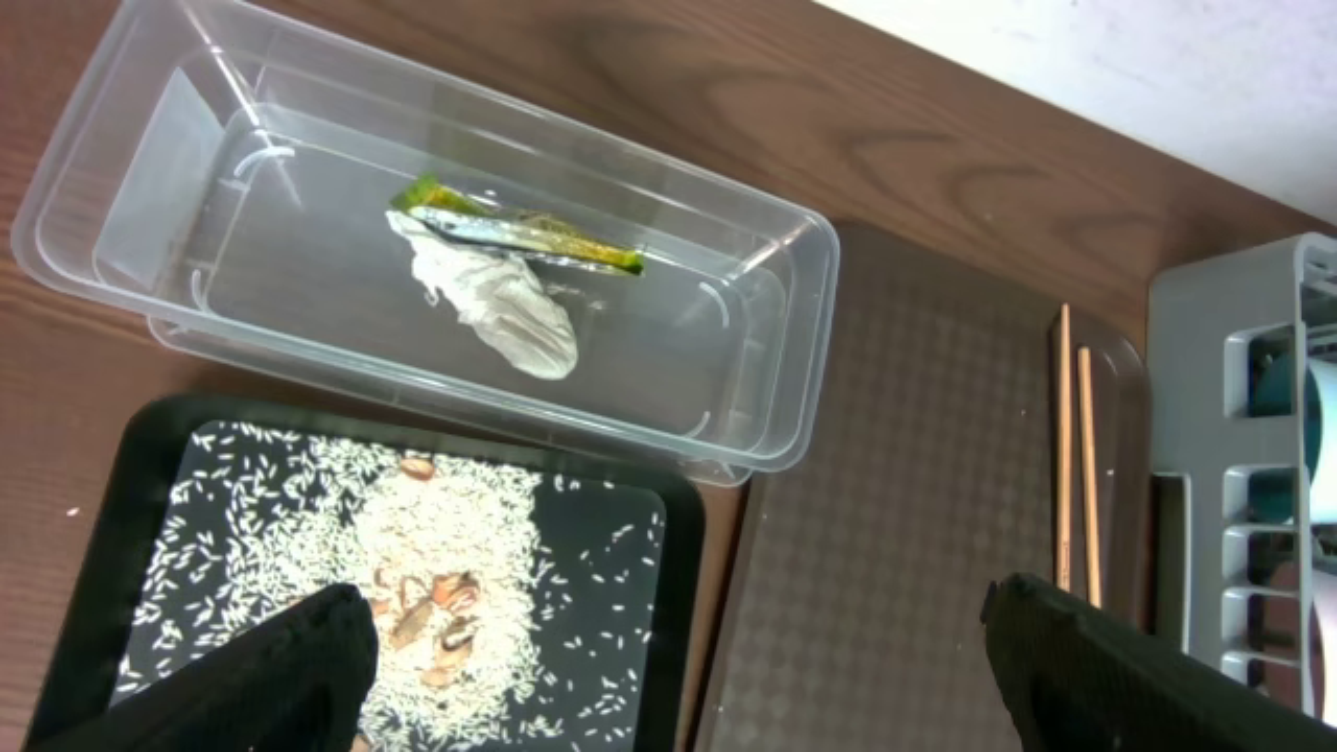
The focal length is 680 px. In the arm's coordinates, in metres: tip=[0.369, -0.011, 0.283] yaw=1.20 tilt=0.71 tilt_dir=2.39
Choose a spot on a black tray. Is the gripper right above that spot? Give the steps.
Black tray: at (109, 588)
Where the gripper would land: (502, 536)
Gap right in the picture ≈ -0.172 m
Gap up in the picture ≈ -0.023 m
Picture right, in the arm's axes = (cos(yaw), sin(yaw)) = (cos(1.20), sin(1.20)) = (0.362, 0.932)
Picture up, in the arm's axes = (-sin(yaw), cos(yaw)) = (-0.932, 0.362)
Move = gap right × picture right + gap up × picture up = -0.172 × (0.362, 0.932) + (-0.023) × (-0.932, 0.362) = (-0.041, -0.169) m
Goal = tip + move = (0.369, -0.011) + (-0.041, -0.169) = (0.328, -0.180) m
Length of the move = √((-0.041)² + (-0.169)²) = 0.174 m
Lined up (within 0.02 m)? 0.174 ≥ 0.02, so no
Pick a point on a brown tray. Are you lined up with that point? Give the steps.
Brown tray: at (907, 514)
Where the gripper would land: (502, 536)
Gap right in the picture ≈ 0.254 m
Gap up in the picture ≈ 0.014 m
Picture right, in the arm's axes = (cos(yaw), sin(yaw)) = (cos(1.20), sin(1.20)) = (0.362, 0.932)
Picture up, in the arm's axes = (-sin(yaw), cos(yaw)) = (-0.932, 0.362)
Move = gap right × picture right + gap up × picture up = 0.254 × (0.362, 0.932) + 0.014 × (-0.932, 0.362) = (0.079, 0.242) m
Goal = tip + move = (0.369, -0.011) + (0.079, 0.242) = (0.448, 0.231) m
Length of the move = √(0.079² + 0.242²) = 0.255 m
Lined up (within 0.02 m)? 0.255 ≥ 0.02, so no
